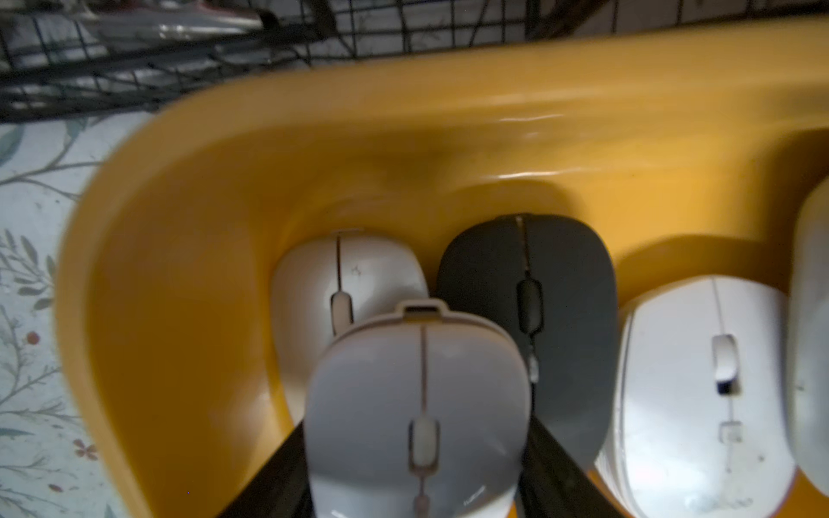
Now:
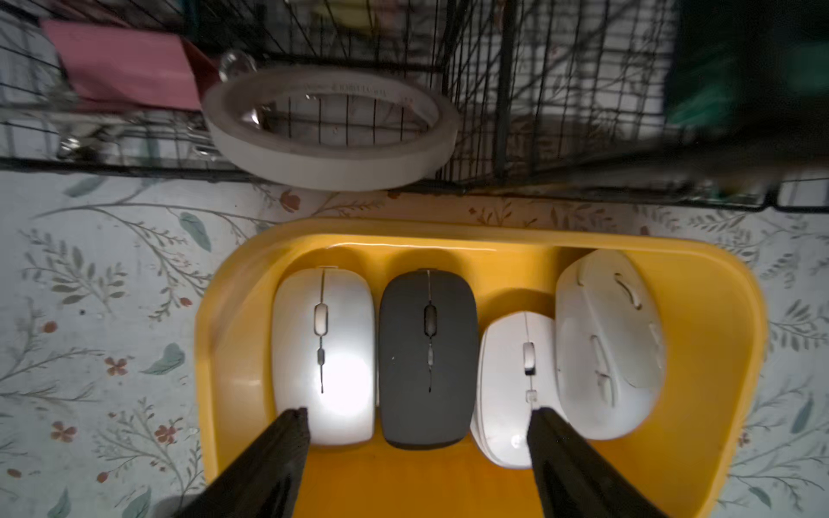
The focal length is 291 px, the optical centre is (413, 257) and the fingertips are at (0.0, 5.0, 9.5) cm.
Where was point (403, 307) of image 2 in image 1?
[478, 287]
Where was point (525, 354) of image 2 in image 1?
[716, 356]
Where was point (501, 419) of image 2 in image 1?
[665, 464]
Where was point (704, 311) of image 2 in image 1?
out of view
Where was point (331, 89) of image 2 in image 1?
out of view
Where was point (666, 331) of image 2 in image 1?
out of view
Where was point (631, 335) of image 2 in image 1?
out of view
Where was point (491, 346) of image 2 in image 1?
[642, 342]
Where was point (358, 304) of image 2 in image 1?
[401, 289]
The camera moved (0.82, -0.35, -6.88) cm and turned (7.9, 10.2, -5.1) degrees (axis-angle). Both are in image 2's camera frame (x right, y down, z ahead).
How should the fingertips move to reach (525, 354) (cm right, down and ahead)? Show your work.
Match in image 1: (716, 356)
Lens distortion: small
Without the rotation = (716, 356) rotated by (-7.9, -10.2, 5.1) degrees = (627, 407)
Disparity in x = 627 - 525 = 102 px
Pixels from centre = 627 - 413 = 214 px
Depth = (focal length * move right - pixels from centre * move ahead) / disparity = (291 * 0.82 - 214 * (-6.88)) / 102 = (238.62 - (-1472.32)) / 102 = 1710.94 / 102 = 16.8 cm
Right of the camera ~ 6.4 cm
Down from the camera ~ 5.2 cm
From the fingertips = (right, down, depth) - fingertips = (6.4, 5.2, 16.8) - (0.0, 5.0, 9.5) = (6.4, 0.2, 7.3) cm
Would the fingertips close on that exact spot? no
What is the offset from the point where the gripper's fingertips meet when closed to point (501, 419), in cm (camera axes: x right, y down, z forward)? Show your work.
Match in image 1: (665, 464)
Lens distortion: small
Without the rotation = (665, 464) rotated by (-7.9, -10.2, 5.1) degrees = (588, 519)
Disparity in y = 519 - 419 = 100 px
Pixels from centre = 519 - 257 = 262 px
Depth = (focal length * move down - pixels from centre * move ahead) / disparity = (291 * (-0.35) - 262 * (-6.88)) / 100 = (-101.85 - (-1802.56)) / 100 = 1700.71 / 100 = 17.0 cm
Right of the camera ~ 5.2 cm
Down from the camera ~ 8.9 cm
From the fingertips = (right, down, depth) - fingertips = (5.2, 8.9, 17.0) - (0.0, 5.0, 9.5) = (5.2, 3.9, 7.5) cm
Would the fingertips close on that exact spot? no
